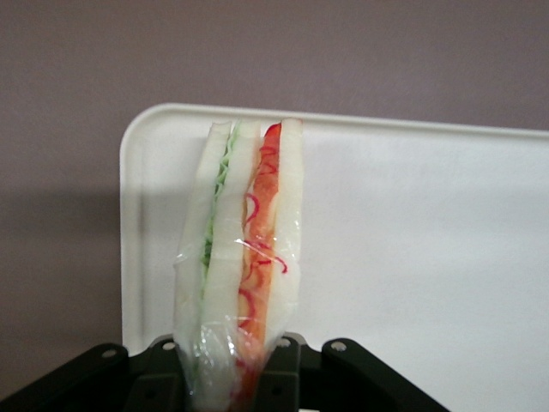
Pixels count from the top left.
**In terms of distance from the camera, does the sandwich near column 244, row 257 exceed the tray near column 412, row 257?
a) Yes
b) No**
b

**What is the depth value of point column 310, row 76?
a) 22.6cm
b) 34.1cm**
a

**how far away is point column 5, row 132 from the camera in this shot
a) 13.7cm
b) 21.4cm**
b

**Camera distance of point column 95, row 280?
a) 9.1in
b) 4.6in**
a

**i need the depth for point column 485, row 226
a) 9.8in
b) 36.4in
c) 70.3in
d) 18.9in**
a

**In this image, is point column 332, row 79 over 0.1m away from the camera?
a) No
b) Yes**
b

